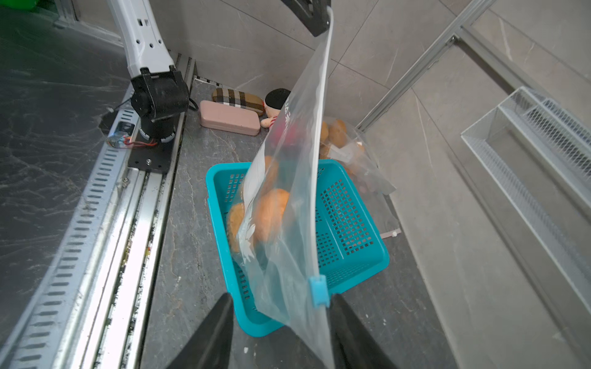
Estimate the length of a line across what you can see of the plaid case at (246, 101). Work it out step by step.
Physical size ≈ 15.3 cm
Endpoints: (213, 91), (265, 108)
Size in the image = √((265 - 213)² + (108 - 91)²) = 55 px
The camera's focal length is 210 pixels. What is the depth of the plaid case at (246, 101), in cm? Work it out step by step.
Distance = focal length · physical size / size in the image = 210 · 15.3 / 55 = 58.4 cm
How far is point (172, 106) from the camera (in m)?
0.373
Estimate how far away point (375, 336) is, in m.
0.068
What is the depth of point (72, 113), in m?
0.408
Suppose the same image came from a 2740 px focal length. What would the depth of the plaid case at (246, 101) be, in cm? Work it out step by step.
Distance = focal length · physical size / size in the image = 2740 · 15.3 / 55 = 762.2 cm
